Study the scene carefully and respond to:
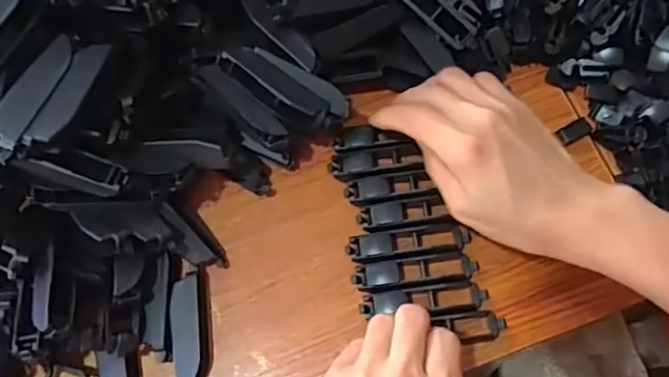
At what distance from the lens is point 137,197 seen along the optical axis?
13.03 inches

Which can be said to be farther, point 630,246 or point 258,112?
point 258,112

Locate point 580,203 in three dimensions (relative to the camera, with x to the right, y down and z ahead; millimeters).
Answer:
(126, 8, 295)

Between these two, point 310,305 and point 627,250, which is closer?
point 627,250

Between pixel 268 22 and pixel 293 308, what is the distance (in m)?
0.179

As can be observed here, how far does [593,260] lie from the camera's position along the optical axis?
11.46 inches

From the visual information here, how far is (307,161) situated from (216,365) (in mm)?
144

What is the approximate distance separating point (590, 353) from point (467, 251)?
196 mm

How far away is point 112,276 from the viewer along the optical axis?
33.3cm

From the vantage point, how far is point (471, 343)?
35.0 centimetres

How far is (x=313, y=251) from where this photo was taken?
37.5 cm

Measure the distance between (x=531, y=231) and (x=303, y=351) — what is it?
154 millimetres

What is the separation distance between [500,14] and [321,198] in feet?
0.556

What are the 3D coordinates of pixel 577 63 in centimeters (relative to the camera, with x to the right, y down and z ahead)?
(16.5, -8.5, 39.2)

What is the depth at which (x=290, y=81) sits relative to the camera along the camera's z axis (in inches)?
13.71

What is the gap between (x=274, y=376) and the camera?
35.0 cm

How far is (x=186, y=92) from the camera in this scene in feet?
1.200

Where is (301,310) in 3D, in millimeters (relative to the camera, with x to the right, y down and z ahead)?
(-21, 77, 362)

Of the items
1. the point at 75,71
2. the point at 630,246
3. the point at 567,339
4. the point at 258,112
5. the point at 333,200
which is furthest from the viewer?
the point at 567,339

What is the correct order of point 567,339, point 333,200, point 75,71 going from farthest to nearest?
point 567,339 → point 333,200 → point 75,71

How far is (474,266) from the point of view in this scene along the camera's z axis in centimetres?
36.3

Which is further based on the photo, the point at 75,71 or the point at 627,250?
the point at 75,71

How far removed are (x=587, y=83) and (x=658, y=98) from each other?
0.045m
